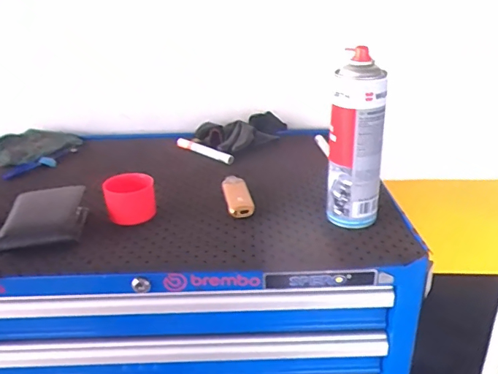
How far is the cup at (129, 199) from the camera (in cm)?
65.2
